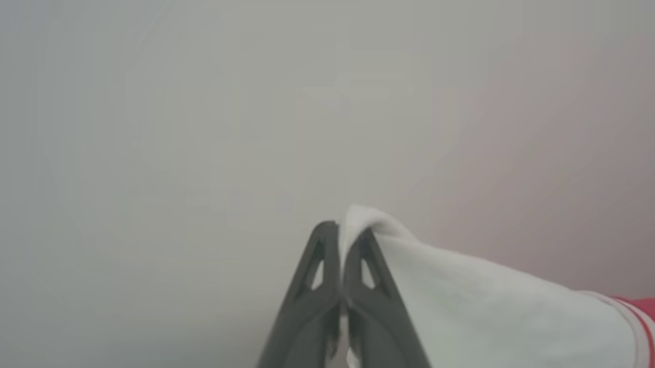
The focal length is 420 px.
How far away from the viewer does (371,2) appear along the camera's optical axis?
0.303 meters

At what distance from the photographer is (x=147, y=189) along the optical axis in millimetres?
371

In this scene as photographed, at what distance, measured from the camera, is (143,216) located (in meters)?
0.382

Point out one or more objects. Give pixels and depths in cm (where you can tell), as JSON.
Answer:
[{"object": "plain pale wall", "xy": [146, 83], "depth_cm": 32.9}, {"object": "white sleeve", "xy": [505, 330]}]

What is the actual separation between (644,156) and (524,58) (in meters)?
0.149

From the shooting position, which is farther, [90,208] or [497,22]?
[90,208]

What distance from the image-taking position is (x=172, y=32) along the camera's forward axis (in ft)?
1.026

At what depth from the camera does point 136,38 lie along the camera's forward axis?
31.5 cm

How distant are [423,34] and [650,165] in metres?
0.240

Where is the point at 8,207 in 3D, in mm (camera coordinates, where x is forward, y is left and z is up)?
(381, 283, -21)

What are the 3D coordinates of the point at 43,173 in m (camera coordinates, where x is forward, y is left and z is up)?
(0.365, 0.242, 0.009)

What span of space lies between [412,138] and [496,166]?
0.263 ft

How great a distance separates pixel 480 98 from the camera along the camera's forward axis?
332 millimetres

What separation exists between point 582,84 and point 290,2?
0.242m

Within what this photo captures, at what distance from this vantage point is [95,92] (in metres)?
0.333

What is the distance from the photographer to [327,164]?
0.357 meters
